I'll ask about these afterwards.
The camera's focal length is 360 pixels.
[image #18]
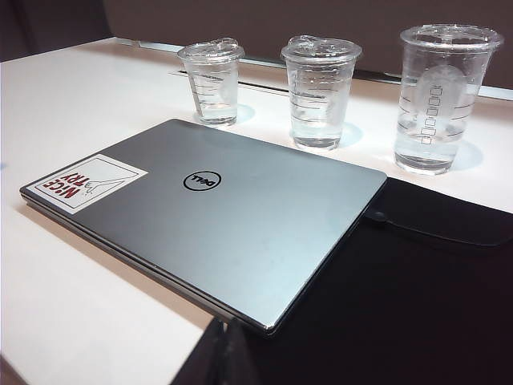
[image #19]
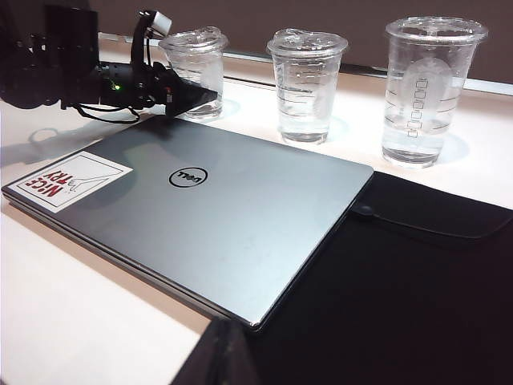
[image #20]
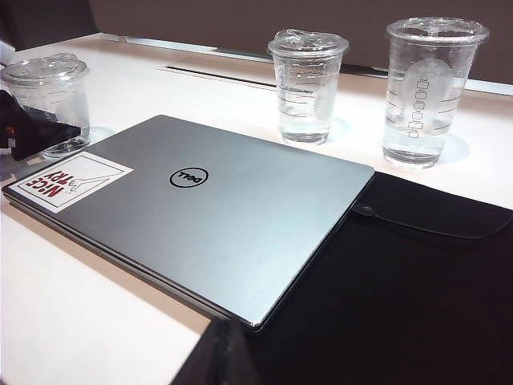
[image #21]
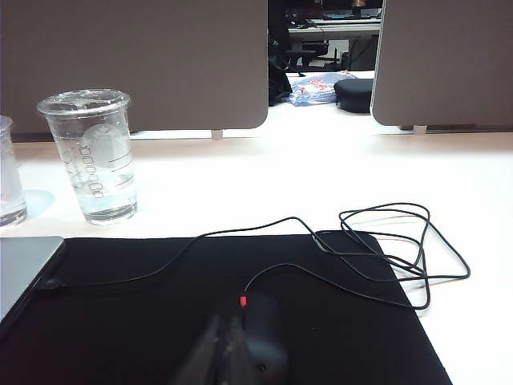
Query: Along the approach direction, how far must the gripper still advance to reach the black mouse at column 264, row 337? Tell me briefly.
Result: About 116 millimetres, forward only.
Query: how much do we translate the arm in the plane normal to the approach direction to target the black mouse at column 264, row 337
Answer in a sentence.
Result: Slide 9 millimetres to the right and 157 millimetres down.
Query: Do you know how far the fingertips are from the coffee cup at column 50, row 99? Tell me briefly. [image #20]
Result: Estimated at 430 millimetres.
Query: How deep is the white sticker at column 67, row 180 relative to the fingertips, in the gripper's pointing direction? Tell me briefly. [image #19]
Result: Looks like 263 millimetres.
